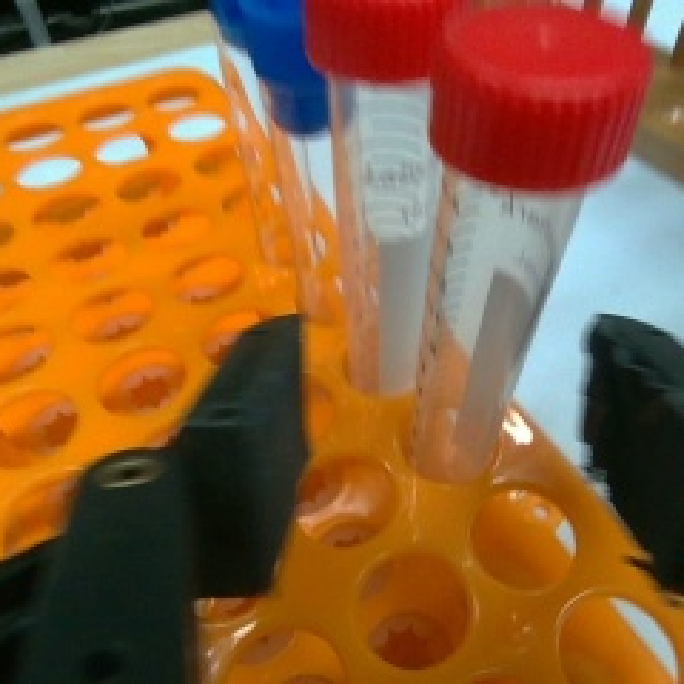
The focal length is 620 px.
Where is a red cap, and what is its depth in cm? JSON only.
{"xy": [540, 69], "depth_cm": 5.6}
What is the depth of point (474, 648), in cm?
9.4
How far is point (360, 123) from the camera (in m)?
0.082
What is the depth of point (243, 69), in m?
0.117
